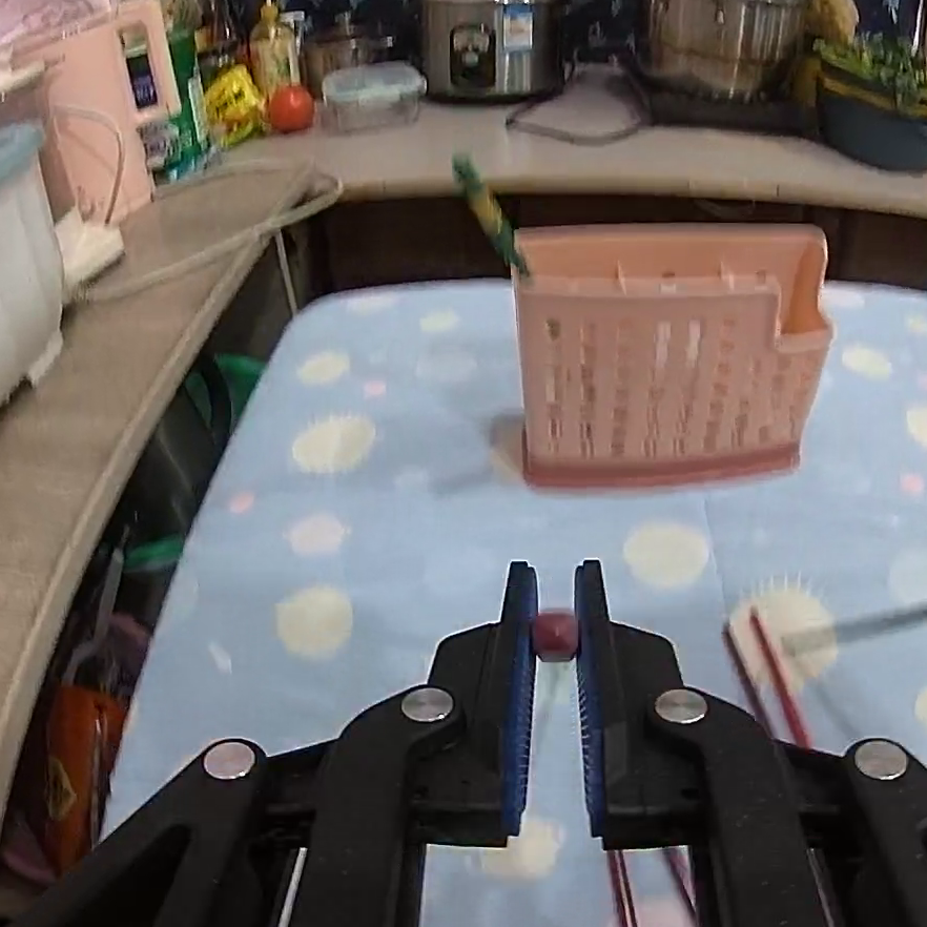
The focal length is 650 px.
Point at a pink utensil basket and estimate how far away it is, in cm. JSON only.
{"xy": [672, 352], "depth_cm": 34.3}
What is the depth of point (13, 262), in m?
0.316
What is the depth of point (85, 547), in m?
0.290
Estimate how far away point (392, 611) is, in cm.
33.8
